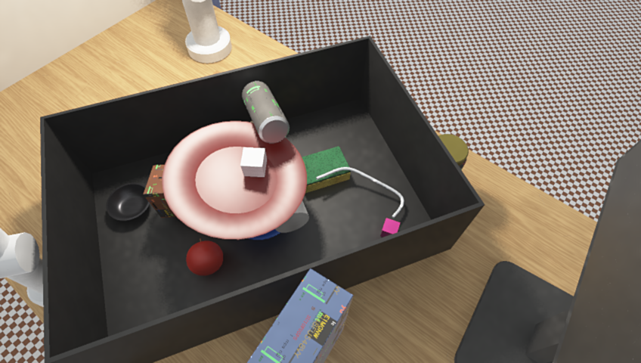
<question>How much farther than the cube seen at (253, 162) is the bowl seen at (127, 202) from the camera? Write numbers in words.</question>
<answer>Twelve centimetres</answer>
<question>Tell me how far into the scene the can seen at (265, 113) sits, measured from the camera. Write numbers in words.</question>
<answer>Sixty-five centimetres</answer>
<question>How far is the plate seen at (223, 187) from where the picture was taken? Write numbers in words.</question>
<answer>Sixty-four centimetres</answer>
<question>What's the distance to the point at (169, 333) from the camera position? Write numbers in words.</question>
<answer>Fifty-three centimetres</answer>
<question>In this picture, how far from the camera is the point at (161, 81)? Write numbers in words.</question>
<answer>Ninety-three centimetres</answer>
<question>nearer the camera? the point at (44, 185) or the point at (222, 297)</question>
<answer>The point at (222, 297)</answer>
